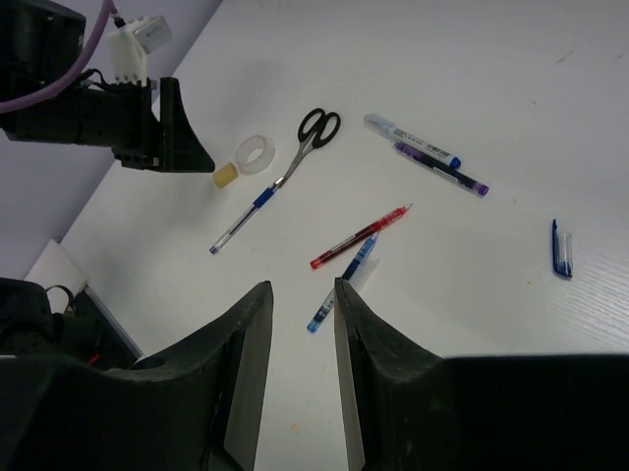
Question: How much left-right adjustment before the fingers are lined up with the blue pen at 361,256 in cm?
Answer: 5.1 right

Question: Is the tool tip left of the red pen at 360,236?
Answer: yes

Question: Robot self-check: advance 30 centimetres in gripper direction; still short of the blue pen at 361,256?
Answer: no

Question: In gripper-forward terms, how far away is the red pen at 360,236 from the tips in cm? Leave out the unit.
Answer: 17.7

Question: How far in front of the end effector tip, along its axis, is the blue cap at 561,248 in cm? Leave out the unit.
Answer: 10.9

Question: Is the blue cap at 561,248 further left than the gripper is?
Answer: no

